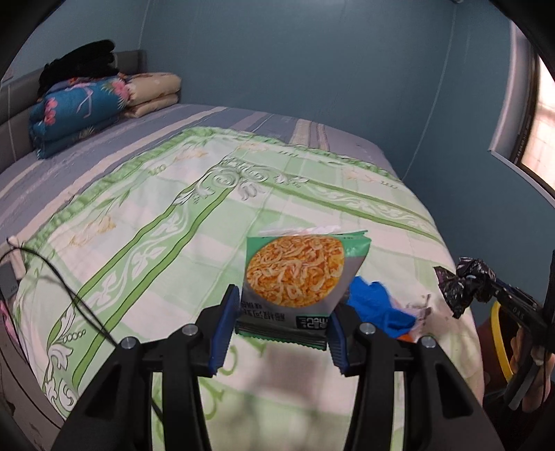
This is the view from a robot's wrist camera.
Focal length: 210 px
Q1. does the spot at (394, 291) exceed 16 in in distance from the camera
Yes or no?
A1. No.

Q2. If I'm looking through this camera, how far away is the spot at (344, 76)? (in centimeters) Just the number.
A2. 116.7

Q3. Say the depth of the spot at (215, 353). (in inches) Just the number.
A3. 2.7

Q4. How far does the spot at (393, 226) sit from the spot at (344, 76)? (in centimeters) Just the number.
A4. 135.2

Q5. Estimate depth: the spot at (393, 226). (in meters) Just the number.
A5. 0.454

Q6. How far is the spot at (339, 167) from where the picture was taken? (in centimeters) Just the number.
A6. 64.8

